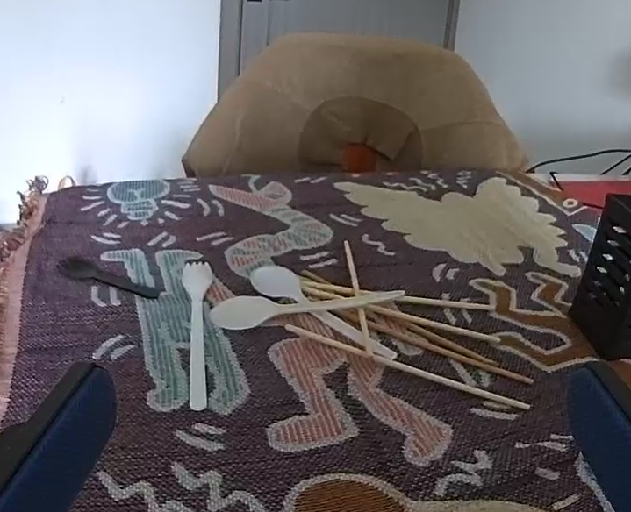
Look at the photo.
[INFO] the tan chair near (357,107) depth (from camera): 90 centimetres.
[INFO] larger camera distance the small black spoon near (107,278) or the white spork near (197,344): The small black spoon.
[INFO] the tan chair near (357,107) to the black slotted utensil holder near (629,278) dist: 62 centimetres.
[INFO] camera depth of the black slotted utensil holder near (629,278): 37 centimetres.
